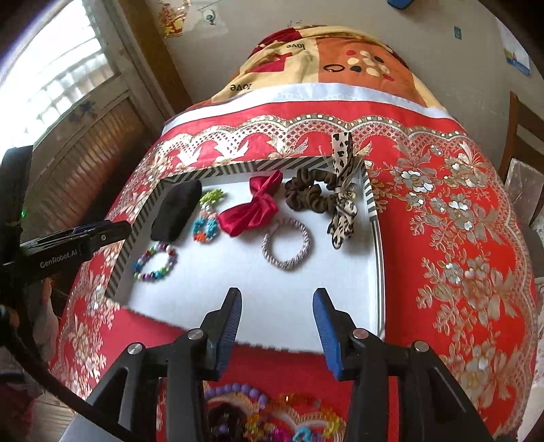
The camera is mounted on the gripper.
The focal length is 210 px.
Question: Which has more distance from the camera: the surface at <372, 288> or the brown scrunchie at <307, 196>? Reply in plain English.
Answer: I think the brown scrunchie at <307, 196>.

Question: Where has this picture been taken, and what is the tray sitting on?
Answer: Indoors, on a cloth-covered table

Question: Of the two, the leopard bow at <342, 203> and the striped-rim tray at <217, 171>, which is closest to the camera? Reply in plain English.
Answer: Pretty sure it's the leopard bow.

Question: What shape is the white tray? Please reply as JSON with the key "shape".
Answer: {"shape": "rectangular"}

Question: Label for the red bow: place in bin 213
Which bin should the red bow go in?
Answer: The red bow should go in bin 213.

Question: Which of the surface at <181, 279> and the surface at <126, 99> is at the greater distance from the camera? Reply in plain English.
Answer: The surface at <126, 99> lies farther out.

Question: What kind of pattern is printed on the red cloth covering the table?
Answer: Floral

